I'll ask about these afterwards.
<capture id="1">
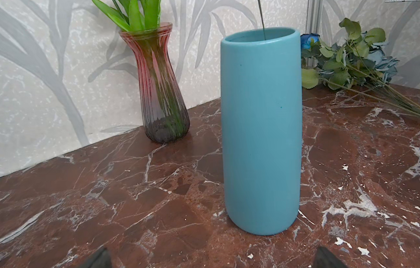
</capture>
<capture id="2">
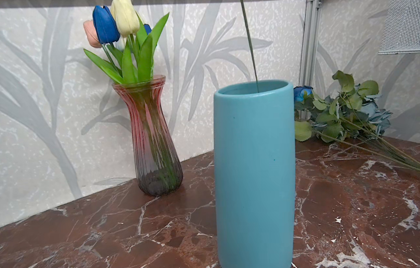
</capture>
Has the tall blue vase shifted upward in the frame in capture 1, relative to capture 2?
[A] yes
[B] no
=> A
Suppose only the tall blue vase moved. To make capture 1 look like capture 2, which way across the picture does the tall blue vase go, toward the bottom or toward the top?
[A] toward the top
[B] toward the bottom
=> B
